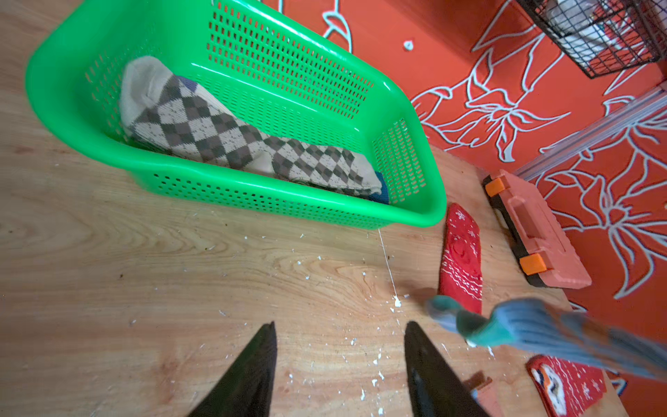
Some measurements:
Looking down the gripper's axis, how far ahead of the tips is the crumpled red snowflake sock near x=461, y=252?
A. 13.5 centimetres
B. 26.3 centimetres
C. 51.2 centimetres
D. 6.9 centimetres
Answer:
B
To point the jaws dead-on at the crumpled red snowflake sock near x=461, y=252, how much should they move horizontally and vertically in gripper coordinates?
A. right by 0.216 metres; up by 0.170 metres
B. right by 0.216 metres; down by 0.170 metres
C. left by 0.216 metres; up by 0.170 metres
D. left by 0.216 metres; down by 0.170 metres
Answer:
B
